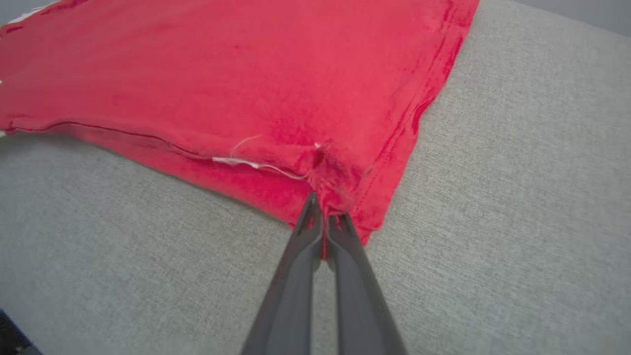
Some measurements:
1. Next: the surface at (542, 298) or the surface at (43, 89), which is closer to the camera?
The surface at (542, 298)
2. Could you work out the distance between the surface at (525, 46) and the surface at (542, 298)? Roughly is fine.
21 cm
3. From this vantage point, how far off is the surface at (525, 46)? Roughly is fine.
21 cm
